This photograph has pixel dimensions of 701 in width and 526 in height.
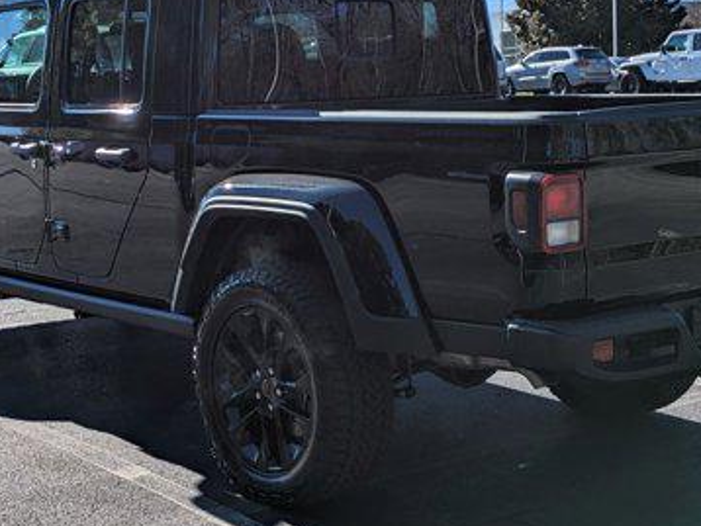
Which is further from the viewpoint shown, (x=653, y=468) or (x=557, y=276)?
(x=653, y=468)

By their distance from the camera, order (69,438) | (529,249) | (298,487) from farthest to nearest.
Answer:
(69,438) > (298,487) > (529,249)

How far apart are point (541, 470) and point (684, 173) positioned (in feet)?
4.53

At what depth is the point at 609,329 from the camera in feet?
12.0

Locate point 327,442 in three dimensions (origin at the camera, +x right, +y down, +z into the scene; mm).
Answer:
(-72, 573, 4153)

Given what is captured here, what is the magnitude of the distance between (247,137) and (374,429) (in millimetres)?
1108

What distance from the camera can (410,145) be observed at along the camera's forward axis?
392 cm

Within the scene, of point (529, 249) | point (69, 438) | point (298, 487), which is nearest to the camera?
point (529, 249)

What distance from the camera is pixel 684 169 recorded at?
398 cm

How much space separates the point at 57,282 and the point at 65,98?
2.60 feet

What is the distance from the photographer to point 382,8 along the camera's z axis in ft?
17.8

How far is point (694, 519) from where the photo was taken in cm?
426

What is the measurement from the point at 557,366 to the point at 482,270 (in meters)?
0.36

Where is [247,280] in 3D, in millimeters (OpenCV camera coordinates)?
(-346, 59, 4371)

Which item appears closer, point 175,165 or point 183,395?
point 175,165

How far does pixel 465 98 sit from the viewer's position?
5.74 m

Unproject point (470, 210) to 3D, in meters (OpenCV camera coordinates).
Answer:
(0.35, -0.15, 3.77)

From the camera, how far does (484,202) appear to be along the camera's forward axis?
3.73 meters

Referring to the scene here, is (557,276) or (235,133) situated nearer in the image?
(557,276)

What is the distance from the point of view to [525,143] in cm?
362

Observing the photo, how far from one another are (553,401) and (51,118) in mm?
2525

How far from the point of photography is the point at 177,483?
4.70 metres

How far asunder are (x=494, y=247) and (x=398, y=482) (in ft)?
4.33
